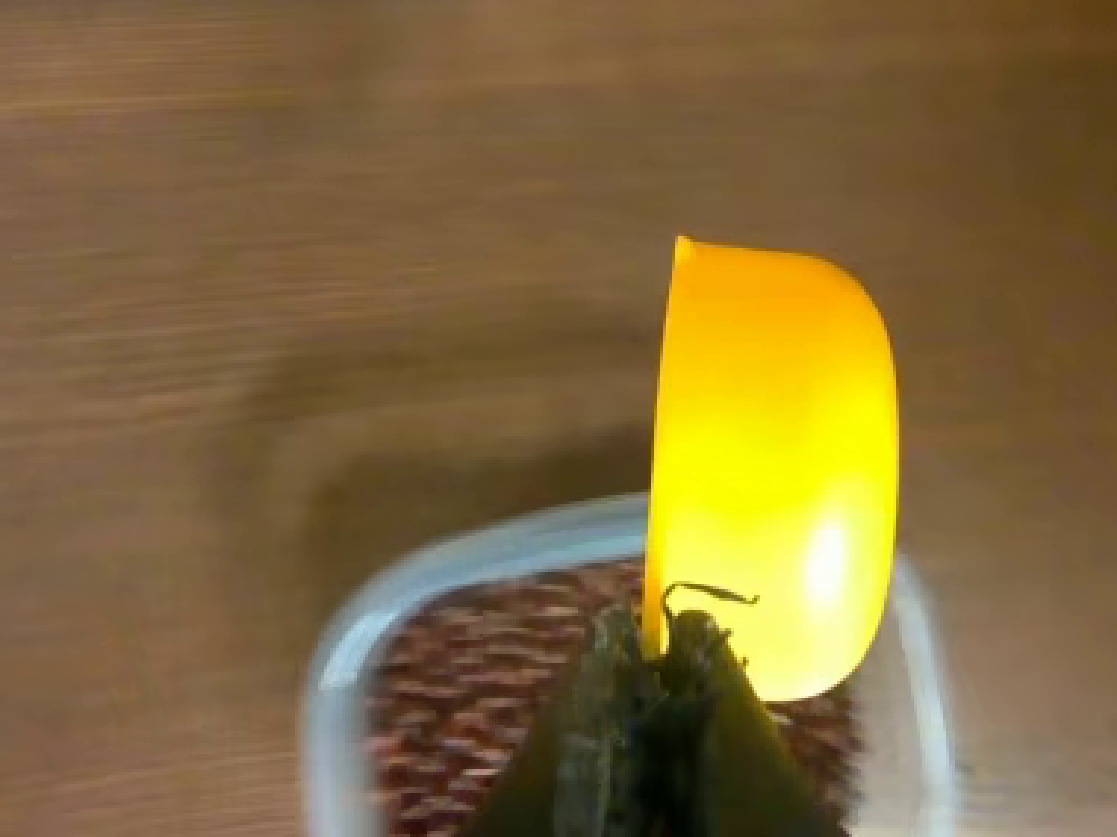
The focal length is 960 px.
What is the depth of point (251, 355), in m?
0.302
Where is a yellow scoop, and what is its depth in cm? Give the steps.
Position in the image: (773, 437)
Edge pixels: (656, 463), (897, 481)
Apparent size = √((897 - 656)² + (481 - 463)²) = 242 px
Real size ≈ 3.0 cm
Distance from the camera = focal length · real size / apparent size = 960 · 3.0 / 242 = 11.9 cm
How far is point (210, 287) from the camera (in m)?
0.302
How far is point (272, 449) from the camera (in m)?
0.300
